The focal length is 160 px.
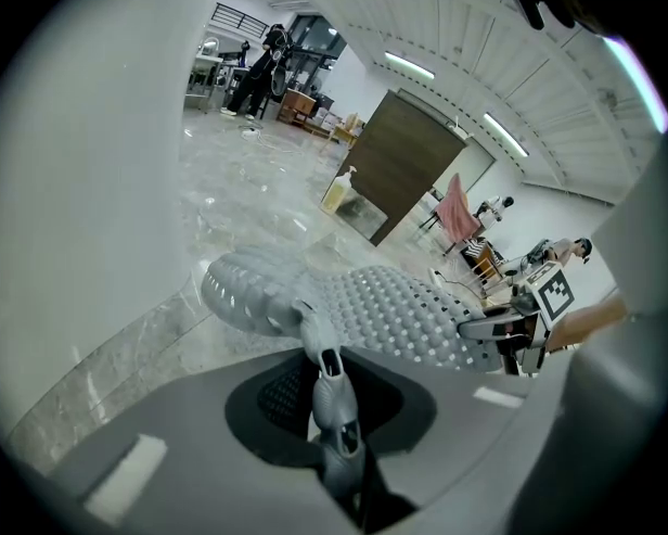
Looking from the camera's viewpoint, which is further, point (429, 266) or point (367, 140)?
point (429, 266)

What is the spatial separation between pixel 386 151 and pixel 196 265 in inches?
37.89

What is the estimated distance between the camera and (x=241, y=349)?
13.52 inches

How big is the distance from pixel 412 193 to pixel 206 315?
3.281 feet

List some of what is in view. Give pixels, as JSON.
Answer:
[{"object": "mat", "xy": [385, 313]}]

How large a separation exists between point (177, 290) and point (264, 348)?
282 millimetres

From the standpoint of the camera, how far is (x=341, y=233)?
90.9 cm

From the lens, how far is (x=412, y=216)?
2359 millimetres

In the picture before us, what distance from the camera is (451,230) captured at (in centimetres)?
185.8

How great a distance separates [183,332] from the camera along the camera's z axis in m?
0.288

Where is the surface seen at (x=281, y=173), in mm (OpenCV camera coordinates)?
(-371, -679, 1042)

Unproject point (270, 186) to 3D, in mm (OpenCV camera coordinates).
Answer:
(-369, -481, 863)

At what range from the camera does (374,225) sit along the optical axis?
125.8cm

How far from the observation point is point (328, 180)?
139.1cm

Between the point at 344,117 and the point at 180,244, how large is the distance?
20.109 ft

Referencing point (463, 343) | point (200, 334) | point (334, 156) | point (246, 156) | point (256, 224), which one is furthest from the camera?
point (334, 156)

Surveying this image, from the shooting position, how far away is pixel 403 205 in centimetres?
83.0
